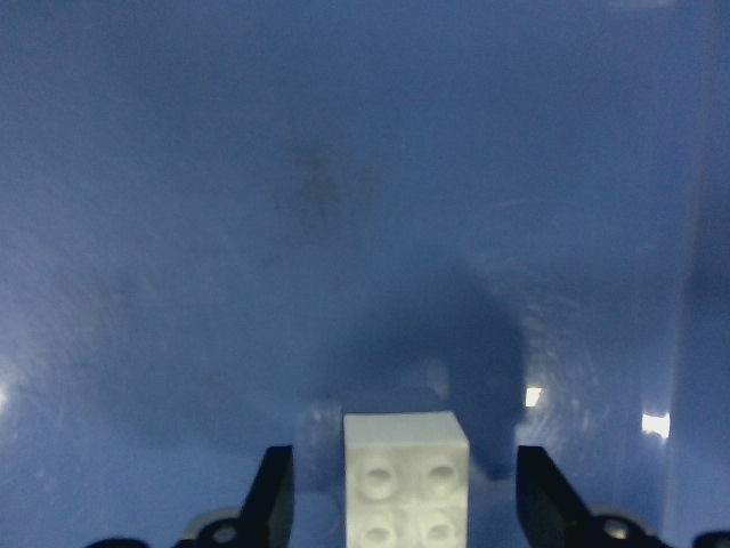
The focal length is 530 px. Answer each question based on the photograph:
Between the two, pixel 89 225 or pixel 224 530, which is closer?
pixel 224 530

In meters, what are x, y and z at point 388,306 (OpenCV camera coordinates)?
(0.006, 0.009, 0.150)

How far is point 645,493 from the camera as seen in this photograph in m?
0.165

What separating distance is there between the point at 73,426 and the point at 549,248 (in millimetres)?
144

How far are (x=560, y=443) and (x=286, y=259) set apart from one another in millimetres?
99

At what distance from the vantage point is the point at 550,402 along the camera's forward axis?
0.158 meters

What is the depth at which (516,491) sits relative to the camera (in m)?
0.155

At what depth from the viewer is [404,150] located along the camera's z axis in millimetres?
143

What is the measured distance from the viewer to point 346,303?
14.9cm

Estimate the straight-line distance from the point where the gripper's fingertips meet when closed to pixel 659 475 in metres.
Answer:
0.079

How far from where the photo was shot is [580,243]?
0.150m

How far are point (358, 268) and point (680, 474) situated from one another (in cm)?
11.7

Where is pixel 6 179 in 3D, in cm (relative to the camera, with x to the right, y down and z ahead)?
(-9.5, -2.5, 13.8)

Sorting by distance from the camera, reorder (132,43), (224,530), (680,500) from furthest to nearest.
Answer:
(680,500) → (132,43) → (224,530)

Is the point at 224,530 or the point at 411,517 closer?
the point at 224,530

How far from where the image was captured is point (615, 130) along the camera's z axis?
0.478 feet

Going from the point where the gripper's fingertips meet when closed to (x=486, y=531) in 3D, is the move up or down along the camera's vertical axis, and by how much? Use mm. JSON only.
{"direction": "down", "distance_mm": 22}

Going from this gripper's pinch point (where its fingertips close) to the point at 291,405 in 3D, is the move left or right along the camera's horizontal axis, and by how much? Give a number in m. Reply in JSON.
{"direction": "left", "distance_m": 0.035}

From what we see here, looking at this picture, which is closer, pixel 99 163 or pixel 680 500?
pixel 99 163

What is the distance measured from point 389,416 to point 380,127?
0.080m

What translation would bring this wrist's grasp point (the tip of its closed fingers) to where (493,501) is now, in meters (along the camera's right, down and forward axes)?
(0.026, 0.012, 0.002)

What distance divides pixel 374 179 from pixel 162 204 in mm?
57

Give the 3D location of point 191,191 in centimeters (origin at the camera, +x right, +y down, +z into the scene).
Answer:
(-4.7, -2.3, 14.2)

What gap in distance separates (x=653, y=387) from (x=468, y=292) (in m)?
0.065

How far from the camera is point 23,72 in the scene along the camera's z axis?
0.134 m

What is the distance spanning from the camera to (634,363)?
0.157 metres

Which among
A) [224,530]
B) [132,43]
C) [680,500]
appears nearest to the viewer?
[224,530]
